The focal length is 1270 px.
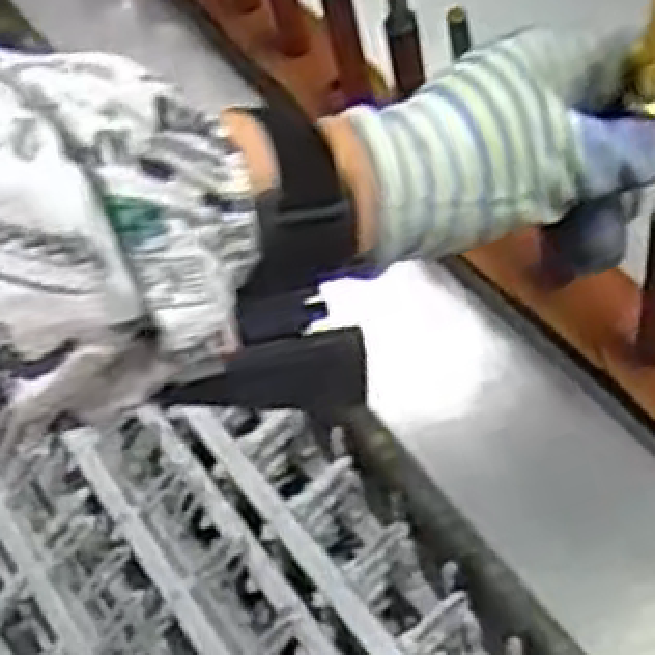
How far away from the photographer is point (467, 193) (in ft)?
1.307

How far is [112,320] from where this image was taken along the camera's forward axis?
1.117 feet

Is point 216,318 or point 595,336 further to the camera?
point 595,336

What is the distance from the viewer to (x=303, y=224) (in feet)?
1.244

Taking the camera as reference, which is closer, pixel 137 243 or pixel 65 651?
pixel 137 243

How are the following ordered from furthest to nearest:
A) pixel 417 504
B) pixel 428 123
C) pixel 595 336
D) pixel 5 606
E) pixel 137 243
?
pixel 5 606
pixel 417 504
pixel 595 336
pixel 428 123
pixel 137 243

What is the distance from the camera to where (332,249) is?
0.397 meters

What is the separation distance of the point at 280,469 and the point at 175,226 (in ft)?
1.243

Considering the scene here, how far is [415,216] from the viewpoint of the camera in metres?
0.395

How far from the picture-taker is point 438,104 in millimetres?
401

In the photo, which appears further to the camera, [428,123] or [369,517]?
[369,517]

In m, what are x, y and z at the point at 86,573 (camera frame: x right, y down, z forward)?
(-0.132, 0.134, 0.699)

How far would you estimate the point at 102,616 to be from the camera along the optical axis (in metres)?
0.684

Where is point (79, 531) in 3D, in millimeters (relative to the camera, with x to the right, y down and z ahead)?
(-136, 112, 701)

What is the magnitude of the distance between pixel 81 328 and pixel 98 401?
0.038 metres

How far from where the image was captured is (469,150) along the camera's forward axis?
15.63 inches

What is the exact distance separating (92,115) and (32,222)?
34 millimetres

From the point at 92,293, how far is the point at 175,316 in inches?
0.90

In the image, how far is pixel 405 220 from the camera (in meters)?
0.395

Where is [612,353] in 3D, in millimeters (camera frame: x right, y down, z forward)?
(125, 11, 562)

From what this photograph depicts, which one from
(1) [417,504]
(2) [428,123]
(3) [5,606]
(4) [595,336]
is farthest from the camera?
(3) [5,606]

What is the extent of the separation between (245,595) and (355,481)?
0.091 metres

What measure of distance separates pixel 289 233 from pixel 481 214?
0.066 meters
